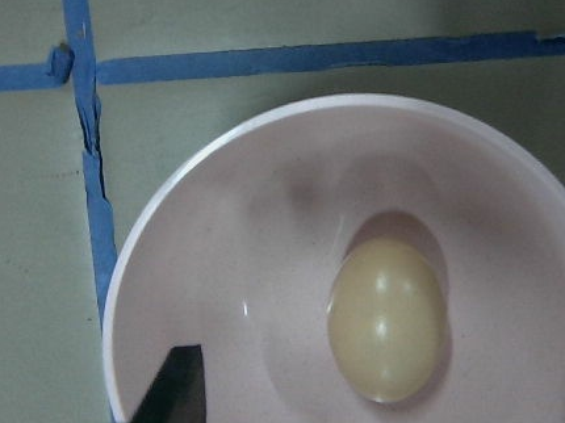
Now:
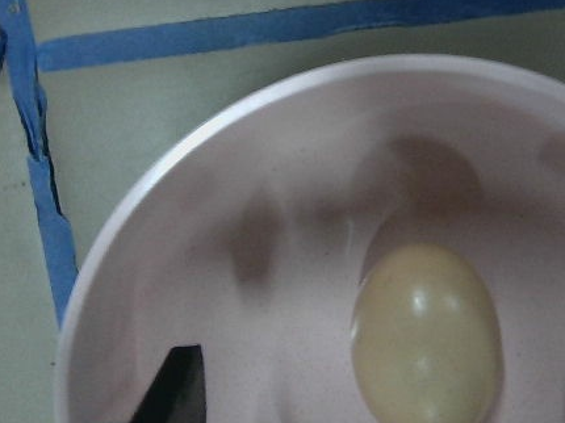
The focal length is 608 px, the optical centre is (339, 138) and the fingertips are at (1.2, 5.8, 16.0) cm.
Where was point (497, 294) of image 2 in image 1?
[448, 283]
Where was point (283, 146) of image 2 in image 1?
[282, 156]
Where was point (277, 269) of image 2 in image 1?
[274, 254]
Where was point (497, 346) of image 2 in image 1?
[442, 324]
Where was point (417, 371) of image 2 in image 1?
[377, 336]
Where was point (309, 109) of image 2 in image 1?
[303, 129]
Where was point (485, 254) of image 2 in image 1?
[440, 250]
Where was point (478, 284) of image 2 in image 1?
[430, 274]
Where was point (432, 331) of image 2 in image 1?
[390, 310]
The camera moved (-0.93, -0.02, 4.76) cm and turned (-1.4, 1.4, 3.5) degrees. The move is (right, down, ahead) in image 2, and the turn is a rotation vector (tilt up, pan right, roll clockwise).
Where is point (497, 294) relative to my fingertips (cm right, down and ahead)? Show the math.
Same point in image 1: (448, 283)
Lens distortion: small
Corrected for the turn = (448, 283) rotated by (1.4, -1.4, -3.5) degrees = (440, 260)
Parallax in x = 440 - 497 = -57 px
Pixels from centre = 440 - 339 = 101 px
Depth = (focal length × move right - pixels from centre × move ahead) / parallax = (608 × (-0.93) - 101 × 4.76) / (-57) = (-565.44 - 480.76) / (-57) = -1046.2 / (-57) = 18.4 cm
Right of the camera = (x - centre x) × depth / focal length = (497 - 339) × 18.4 / 608 = 4.8 cm
Down from the camera = (y - centre y) × depth / focal length = (294 - 138) × 18.4 / 608 = 4.7 cm
Offset = (right, down, depth) - fingertips = (4.8, 4.7, 18.4) - (1.2, 5.8, 16.0) = (3.6, -1.1, 2.4) cm
Between the fingers? no
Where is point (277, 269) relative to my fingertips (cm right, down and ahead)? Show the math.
Same point in image 1: (274, 254)
Lens distortion: small
Corrected for the turn = (274, 254) rotated by (1.4, -1.4, -3.5) degrees = (266, 243)
Parallax in y = 243 - 269 = -26 px
Pixels from centre = 243 - 138 = 105 px
Depth = (focal length × move down - pixels from centre × move ahead) / parallax = (608 × (-0.02) - 105 × 4.76) / (-26) = (-12.16 - 499.8) / (-26) = -511.96 / (-26) = 19.7 cm
Right of the camera = (x - centre x) × depth / focal length = (277 - 339) × 19.7 / 608 = -2.0 cm
Down from the camera = (y - centre y) × depth / focal length = (269 - 138) × 19.7 / 608 = 4.2 cm
Offset = (right, down, depth) - fingertips = (-2.0, 4.2, 19.7) - (1.2, 5.8, 16.0) = (-3.2, -1.6, 3.7) cm
Between the fingers? no
